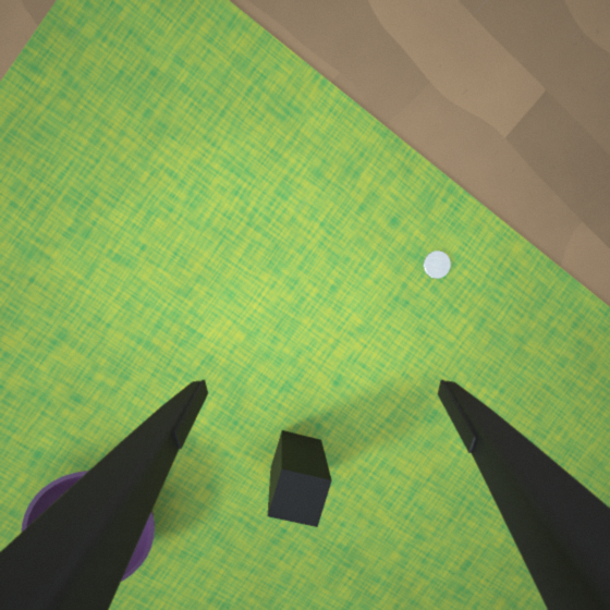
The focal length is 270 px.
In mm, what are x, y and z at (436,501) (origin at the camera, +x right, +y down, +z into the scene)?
(110, 164, 227)

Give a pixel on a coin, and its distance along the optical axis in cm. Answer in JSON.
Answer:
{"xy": [437, 264], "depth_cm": 21.3}

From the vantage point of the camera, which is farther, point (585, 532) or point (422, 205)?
point (422, 205)

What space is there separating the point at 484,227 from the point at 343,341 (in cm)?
14.4

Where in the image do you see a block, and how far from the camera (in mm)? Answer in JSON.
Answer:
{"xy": [299, 479], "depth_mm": 168}

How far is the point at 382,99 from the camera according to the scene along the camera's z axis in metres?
0.21

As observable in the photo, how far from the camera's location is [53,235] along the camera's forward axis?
0.627 feet

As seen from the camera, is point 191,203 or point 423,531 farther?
point 423,531

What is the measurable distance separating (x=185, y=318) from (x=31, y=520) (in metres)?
0.17

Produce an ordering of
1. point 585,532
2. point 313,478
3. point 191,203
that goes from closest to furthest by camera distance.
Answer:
1. point 585,532
2. point 313,478
3. point 191,203

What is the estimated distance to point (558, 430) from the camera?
0.762ft

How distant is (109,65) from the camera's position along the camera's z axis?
188 mm

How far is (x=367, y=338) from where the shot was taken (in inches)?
8.42

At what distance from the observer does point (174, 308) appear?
201 mm

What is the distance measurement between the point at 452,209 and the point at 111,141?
25.5 cm

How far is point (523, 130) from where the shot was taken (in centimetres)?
21.6

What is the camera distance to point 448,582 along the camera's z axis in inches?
9.15

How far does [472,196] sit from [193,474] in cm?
30.6

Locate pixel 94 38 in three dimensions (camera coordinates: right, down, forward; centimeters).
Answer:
(-14.4, -18.2, 18.6)
